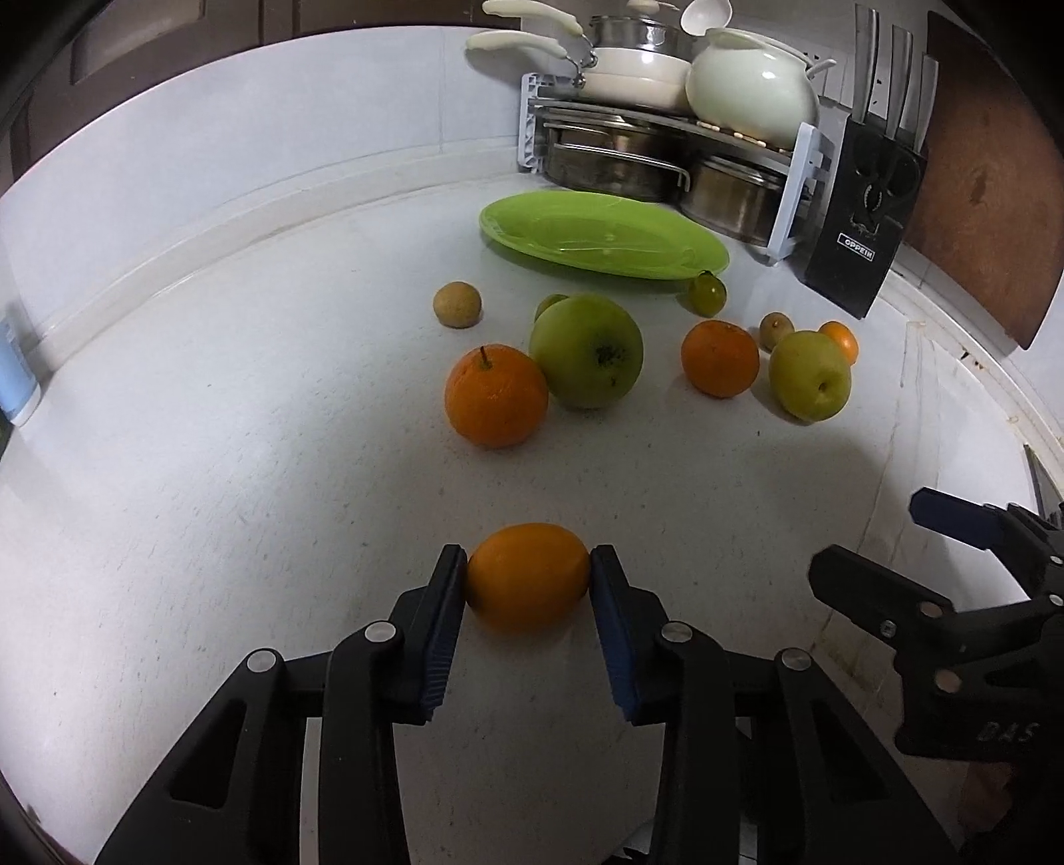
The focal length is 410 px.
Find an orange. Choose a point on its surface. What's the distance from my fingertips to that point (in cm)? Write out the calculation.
Where the fingertips would meet: pixel (527, 558), depth ≈ 13.1 cm
Orange: pixel (497, 388), depth ≈ 14.8 cm
Forward = object depth - fingertip depth = 14.8 - 13.1 = 1.7 cm
Right of the fingertips ≈ -1.1 cm
Down from the fingertips ≈ -5.8 cm
Distance = √(forward² + right² + down²) = √(1.7² + (-1.1)² + (-5.8)²) = 6.1 cm
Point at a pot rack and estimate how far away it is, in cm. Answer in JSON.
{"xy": [806, 166], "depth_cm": 25.6}
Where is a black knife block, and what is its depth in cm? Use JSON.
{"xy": [848, 232], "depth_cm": 27.1}
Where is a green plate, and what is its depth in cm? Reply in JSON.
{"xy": [600, 232], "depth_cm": 33.8}
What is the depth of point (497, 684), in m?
0.11
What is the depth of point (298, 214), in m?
0.37
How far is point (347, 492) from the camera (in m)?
0.15
